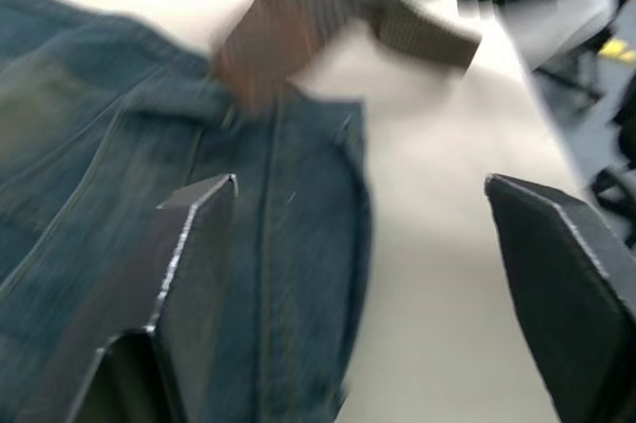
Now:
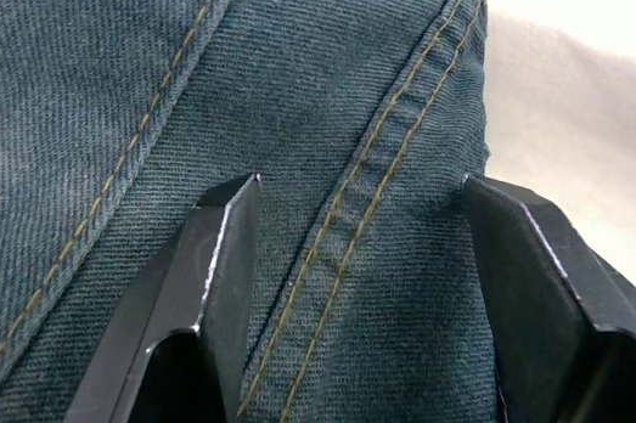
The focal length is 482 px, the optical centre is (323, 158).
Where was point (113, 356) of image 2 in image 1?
on the gripper
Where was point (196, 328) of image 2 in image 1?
on the gripper
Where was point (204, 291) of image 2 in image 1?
on the gripper
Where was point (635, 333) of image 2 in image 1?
on the gripper
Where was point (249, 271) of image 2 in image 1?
on the gripper
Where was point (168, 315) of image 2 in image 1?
on the gripper
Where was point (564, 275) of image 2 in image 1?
on the gripper
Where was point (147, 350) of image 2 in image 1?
on the gripper
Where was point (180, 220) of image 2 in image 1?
on the gripper
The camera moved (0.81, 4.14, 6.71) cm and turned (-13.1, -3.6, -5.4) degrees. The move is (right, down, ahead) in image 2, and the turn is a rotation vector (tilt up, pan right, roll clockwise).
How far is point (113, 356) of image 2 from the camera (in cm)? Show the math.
In image 1: it moves with the camera, so can't triangulate
Depth ≈ 5.7 cm
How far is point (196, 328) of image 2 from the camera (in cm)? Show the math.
In image 1: it moves with the camera, so can't triangulate
Depth ≈ 5.8 cm
